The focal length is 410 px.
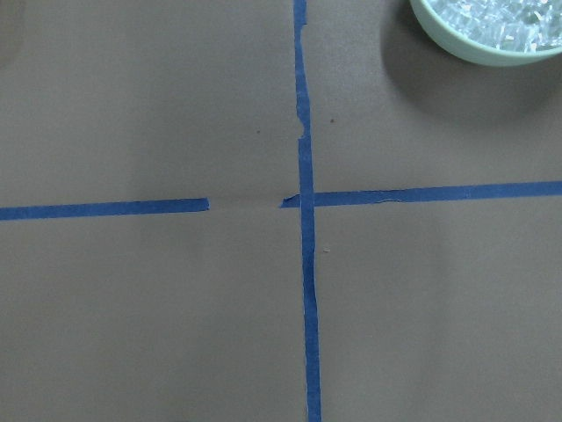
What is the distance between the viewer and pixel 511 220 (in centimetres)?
28.4

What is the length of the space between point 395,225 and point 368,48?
0.13 m

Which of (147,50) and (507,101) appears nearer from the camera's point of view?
(507,101)

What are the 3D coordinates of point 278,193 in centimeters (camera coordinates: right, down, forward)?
(-0.2, -1.2, 29.7)

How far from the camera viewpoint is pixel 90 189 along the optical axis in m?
0.31

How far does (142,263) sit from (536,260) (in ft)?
0.92

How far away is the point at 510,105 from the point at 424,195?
0.09m

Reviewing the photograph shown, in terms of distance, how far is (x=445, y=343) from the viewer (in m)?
0.28

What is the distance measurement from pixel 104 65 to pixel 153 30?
4.6cm

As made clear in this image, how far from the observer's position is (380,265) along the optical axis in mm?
288

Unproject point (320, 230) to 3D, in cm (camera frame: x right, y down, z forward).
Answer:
(2.7, 1.5, 29.3)

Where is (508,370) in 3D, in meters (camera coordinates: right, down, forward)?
(0.155, 0.110, 0.277)

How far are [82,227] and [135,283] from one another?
0.194ft

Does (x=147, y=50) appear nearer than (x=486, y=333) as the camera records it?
No

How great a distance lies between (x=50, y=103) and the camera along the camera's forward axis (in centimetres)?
31.4

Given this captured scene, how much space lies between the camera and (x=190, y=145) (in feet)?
1.00

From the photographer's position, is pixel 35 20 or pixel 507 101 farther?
pixel 35 20

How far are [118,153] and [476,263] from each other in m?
0.27

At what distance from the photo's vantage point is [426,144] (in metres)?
0.29

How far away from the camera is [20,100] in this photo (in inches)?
12.43

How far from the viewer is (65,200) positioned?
1.007 feet
